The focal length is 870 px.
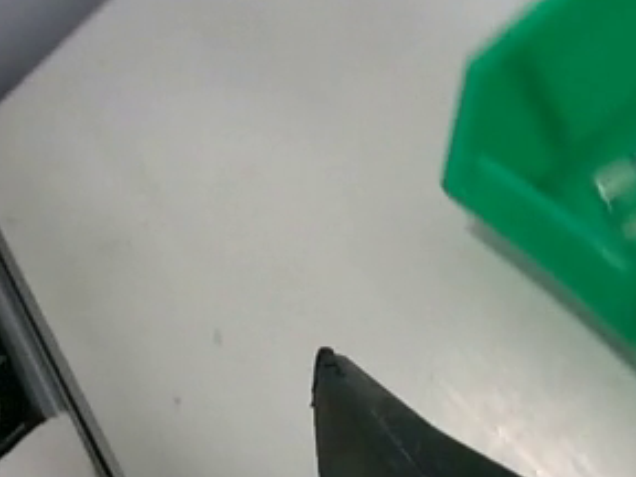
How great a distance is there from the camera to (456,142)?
40.1 centimetres

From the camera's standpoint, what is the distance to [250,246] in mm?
496

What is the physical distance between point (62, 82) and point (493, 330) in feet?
1.486

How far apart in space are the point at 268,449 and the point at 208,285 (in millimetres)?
115

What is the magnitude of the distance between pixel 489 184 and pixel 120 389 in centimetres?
23.0

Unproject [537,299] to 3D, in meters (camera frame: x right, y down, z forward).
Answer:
(0.095, 0.027, 0.397)

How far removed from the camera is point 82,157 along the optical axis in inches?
24.65

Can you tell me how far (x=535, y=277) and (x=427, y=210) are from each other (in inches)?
2.81

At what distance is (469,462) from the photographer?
98 mm

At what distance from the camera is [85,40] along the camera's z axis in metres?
0.726

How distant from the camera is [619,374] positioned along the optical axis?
0.362 m

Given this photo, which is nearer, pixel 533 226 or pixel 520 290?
pixel 533 226

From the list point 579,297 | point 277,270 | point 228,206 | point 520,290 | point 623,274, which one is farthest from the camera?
point 228,206

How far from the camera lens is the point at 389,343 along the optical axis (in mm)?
418

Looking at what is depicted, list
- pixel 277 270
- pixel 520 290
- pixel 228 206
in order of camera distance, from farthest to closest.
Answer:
pixel 228 206 → pixel 277 270 → pixel 520 290

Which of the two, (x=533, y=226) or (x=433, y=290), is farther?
(x=433, y=290)

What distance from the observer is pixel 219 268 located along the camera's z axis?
496 millimetres

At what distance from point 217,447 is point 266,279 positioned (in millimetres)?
98

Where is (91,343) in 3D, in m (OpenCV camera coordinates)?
(-0.136, 0.063, 0.509)

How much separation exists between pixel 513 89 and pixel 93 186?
319 millimetres

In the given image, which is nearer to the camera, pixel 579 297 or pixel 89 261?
pixel 579 297

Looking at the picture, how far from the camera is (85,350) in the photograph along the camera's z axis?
0.510 m

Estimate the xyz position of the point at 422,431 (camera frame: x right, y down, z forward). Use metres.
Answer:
(0.012, 0.023, 0.108)
